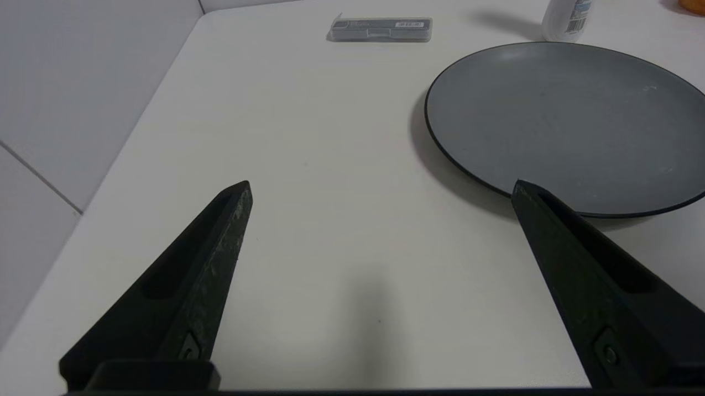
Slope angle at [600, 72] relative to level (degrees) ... 25
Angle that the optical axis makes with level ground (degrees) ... 51
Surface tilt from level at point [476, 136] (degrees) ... 9
